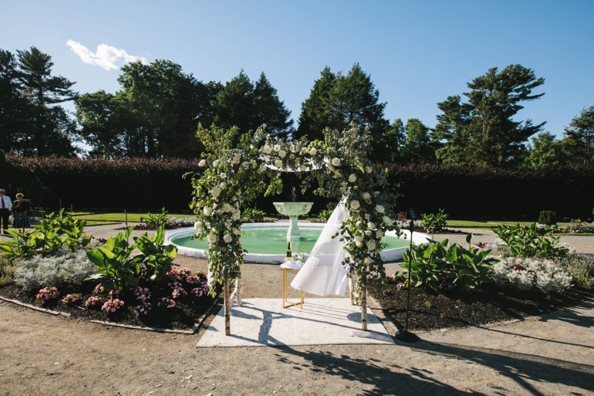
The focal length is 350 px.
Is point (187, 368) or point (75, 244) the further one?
point (75, 244)

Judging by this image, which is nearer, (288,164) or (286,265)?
(288,164)

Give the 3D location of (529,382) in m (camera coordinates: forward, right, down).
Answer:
(3.62, 2.42, 1.92)

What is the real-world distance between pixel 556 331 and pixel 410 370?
2.64m

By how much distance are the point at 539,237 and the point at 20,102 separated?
166 ft

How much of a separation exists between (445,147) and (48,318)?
4899cm

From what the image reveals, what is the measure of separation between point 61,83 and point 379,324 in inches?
2216

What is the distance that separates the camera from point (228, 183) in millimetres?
4617

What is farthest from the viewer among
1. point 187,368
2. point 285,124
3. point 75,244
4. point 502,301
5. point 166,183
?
point 285,124

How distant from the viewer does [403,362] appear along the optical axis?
4062 millimetres

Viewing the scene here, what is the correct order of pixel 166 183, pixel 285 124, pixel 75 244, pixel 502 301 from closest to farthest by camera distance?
pixel 502 301 → pixel 75 244 → pixel 166 183 → pixel 285 124

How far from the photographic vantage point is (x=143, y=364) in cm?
395

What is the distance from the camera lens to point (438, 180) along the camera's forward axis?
24.2m

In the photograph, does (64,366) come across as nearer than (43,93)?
Yes

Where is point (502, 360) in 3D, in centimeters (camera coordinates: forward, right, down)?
(411, 242, 191)

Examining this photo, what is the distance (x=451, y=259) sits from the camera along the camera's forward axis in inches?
237

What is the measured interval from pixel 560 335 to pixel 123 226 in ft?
51.6

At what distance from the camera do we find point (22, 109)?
40125 millimetres

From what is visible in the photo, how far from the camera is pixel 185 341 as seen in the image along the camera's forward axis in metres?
4.55

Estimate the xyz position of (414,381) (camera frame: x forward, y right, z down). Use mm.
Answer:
(3643, 1228, 1922)

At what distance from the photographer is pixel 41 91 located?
154ft

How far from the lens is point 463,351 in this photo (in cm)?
434

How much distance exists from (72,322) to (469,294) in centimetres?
635
